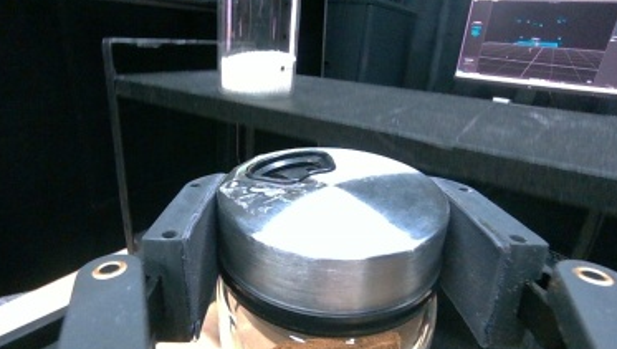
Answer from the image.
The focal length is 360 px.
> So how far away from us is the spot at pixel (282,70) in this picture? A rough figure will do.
Around 25 cm
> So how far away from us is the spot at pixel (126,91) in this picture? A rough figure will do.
Around 29 cm
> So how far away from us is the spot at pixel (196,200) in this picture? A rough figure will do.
Around 8 cm
